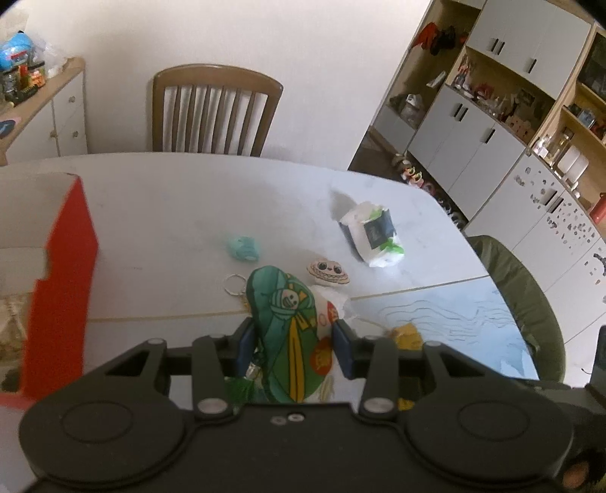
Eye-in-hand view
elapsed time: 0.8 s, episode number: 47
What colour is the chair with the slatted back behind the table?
The chair is brown.
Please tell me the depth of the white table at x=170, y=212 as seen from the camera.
33.4 centimetres.
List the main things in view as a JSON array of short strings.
["table", "slatted wooden chair", "red box", "green patterned item", "white and green packet", "cabinets", "black gripper"]
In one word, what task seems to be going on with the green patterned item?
Grasping
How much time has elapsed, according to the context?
0.8 s
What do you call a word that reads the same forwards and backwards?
A palindrome
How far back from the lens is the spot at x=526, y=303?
49.8 centimetres.
